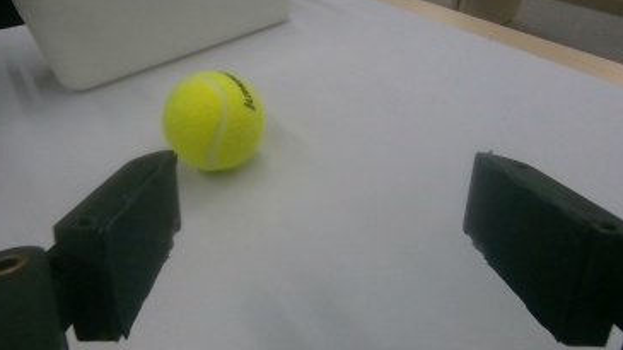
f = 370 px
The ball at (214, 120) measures 0.064 m across.
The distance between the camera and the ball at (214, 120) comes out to 0.222 m.
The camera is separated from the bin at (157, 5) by 0.342 m.
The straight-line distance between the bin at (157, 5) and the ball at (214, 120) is 0.183 m.
